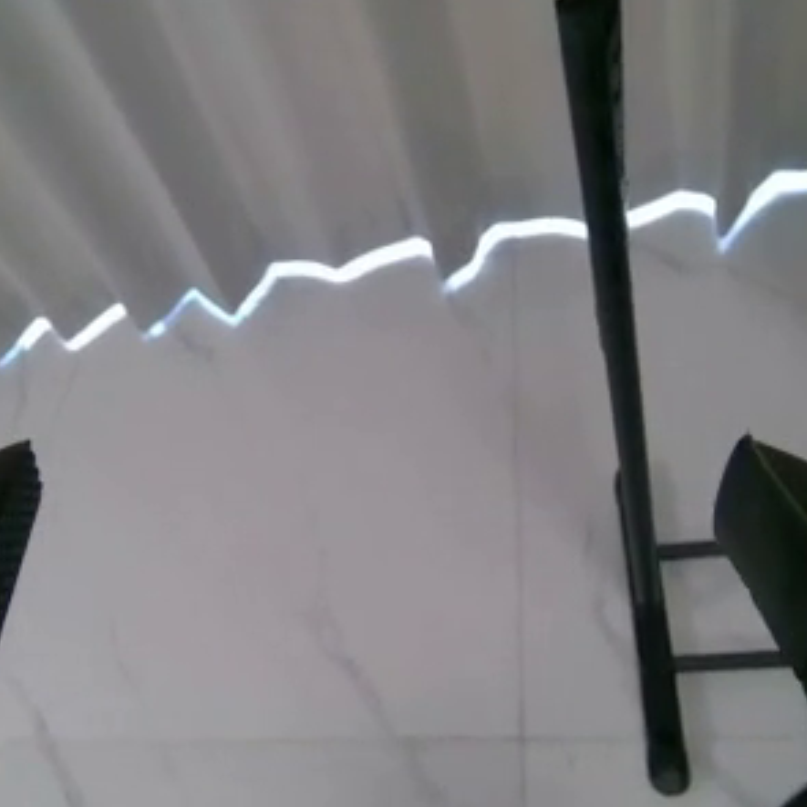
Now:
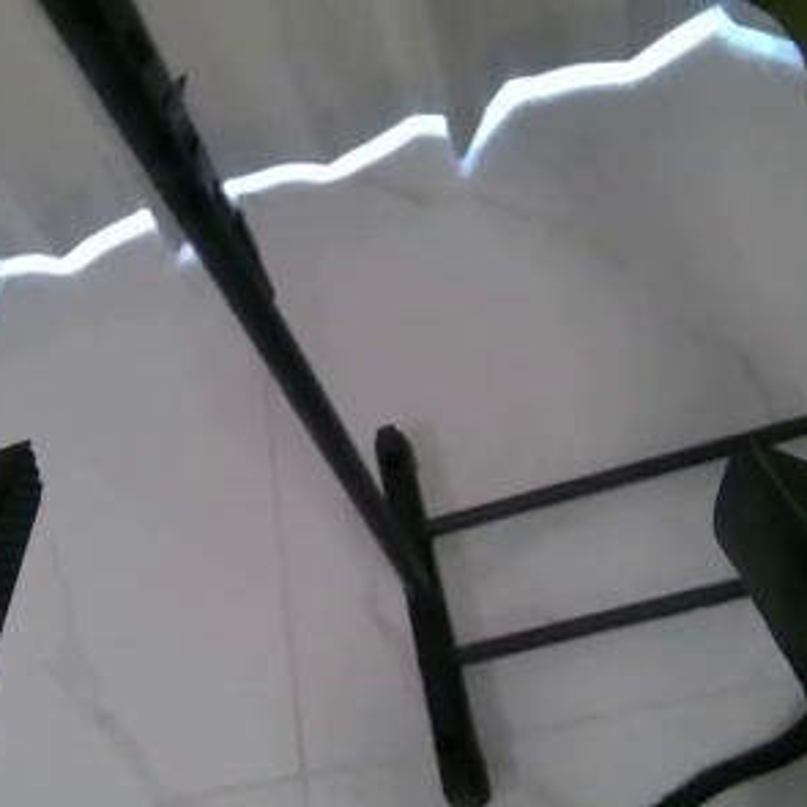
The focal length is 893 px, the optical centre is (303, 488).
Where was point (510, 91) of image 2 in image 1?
[775, 182]
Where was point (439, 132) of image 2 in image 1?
[703, 209]
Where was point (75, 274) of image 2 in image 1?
[345, 284]
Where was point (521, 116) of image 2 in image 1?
[781, 205]
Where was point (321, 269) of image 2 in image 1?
[576, 314]
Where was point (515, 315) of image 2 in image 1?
[757, 383]
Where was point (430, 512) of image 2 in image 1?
[660, 539]
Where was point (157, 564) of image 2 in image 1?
[404, 544]
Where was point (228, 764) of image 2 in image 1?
[454, 720]
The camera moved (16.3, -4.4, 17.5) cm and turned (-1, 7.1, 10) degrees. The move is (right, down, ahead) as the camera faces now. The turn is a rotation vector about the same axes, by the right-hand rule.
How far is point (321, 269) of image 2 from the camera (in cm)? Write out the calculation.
Same point in image 1: (576, 314)
Lens distortion: small
Without the rotation = (576, 314) rotated by (1, -7.1, -10) degrees = (426, 268)
Shift in x = 426 − 321 = 105 px
Pixels from centre = 426 − 303 = 123 px
Depth = (focal length × move right − pixels from centre × move ahead) ÷ shift = (893 × 16.3 − 123 × 17.5) ÷ 105 = (14555.9 − 2152.5) ÷ 105 = 12403.4 ÷ 105 = 118.1 cm
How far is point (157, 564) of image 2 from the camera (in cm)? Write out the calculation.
Same point in image 1: (404, 544)
Lens distortion: small
Without the rotation = (404, 544) rotated by (1, -7.1, -10) degrees = (300, 519)
Shift in x = 300 − 157 = 143 px
Pixels from centre = 300 − 303 = -3 px
Depth = (focal length × move right − pixels from centre × move ahead) ÷ shift = (893 × 16.3 − (-3) × 17.5) ÷ 143 = (14555.9 − (-52.5)) ÷ 143 = 14608.4 ÷ 143 = 102.2 cm
